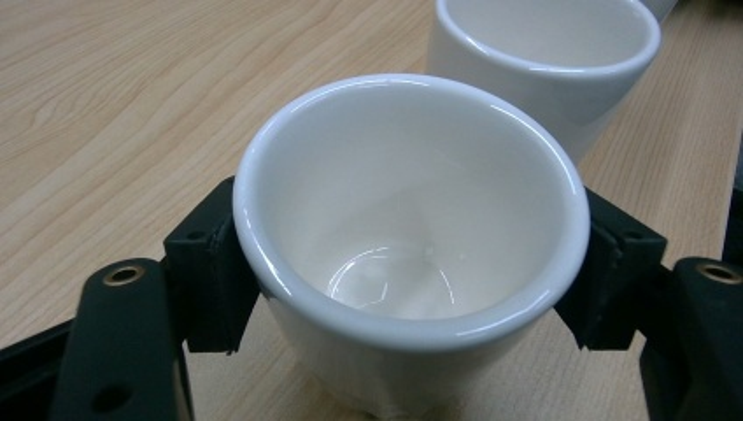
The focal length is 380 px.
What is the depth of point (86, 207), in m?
0.15
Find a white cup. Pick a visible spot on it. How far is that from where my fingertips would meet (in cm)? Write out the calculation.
Where the fingertips would meet: at (388, 194), depth ≈ 10.8 cm
White cup: at (410, 207), depth ≈ 11.6 cm
Forward = object depth - fingertip depth = 11.6 - 10.8 = 0.8 cm
Right of the fingertips ≈ 0.7 cm
Down from the fingertips ≈ 0.4 cm
Distance = √(forward² + right² + down²) = √(0.8² + 0.7² + 0.4²) = 1.1 cm
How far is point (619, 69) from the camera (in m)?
0.09
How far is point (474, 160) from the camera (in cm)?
9.8
